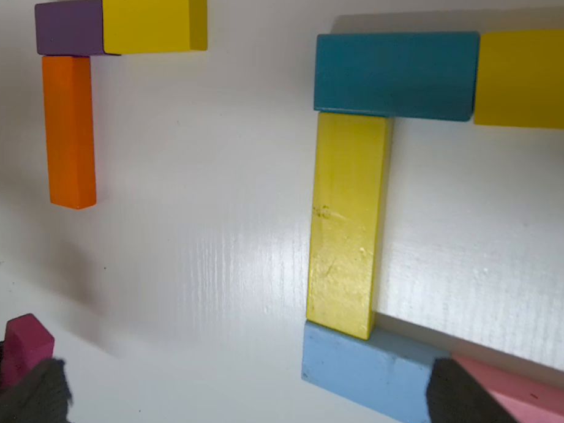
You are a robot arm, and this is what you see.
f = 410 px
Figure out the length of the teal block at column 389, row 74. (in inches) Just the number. 2.3
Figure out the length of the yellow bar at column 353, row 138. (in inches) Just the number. 3.4
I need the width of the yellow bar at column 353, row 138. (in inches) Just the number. 1.1
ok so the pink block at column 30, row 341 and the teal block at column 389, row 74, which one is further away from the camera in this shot pink block
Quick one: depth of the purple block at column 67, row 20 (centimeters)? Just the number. 24.0
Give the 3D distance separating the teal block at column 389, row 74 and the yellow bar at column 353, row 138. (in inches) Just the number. 1.1
